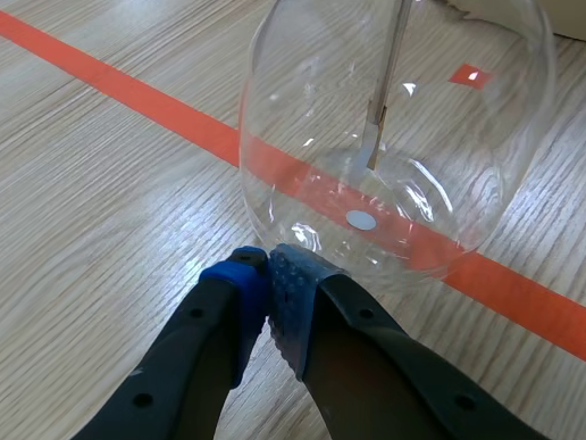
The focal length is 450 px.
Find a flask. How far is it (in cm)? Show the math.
Pixel: (400, 137)
Edges: (240, 128), (546, 128)
Span in the image = 546 - 240 = 306 px
True span ~ 14.4 cm
Depth = focal length * true span / span in the image = 450 * 14.4 / 306 = 21.2 cm
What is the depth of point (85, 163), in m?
0.224
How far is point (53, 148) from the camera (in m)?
0.233
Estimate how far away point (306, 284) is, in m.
0.104
